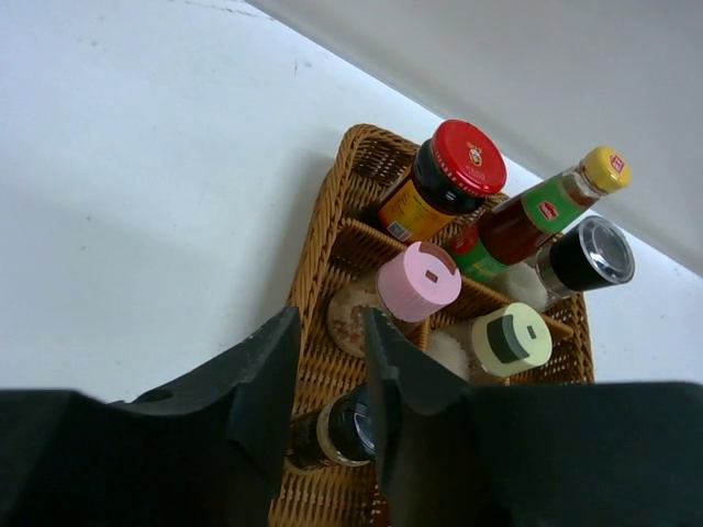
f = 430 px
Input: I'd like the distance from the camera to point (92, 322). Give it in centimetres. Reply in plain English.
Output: Point (92, 322) sits 28 cm from the camera.
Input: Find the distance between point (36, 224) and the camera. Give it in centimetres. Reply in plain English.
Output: In this image, the depth of point (36, 224) is roughly 29 cm.
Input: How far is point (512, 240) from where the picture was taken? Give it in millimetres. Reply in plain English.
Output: The depth of point (512, 240) is 343 mm.
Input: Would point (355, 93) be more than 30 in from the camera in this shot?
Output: Nope.
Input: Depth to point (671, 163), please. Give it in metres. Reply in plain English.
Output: The camera is separated from point (671, 163) by 0.60 m.
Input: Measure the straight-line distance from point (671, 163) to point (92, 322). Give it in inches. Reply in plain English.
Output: The real-world distance between point (671, 163) and point (92, 322) is approximately 29 in.
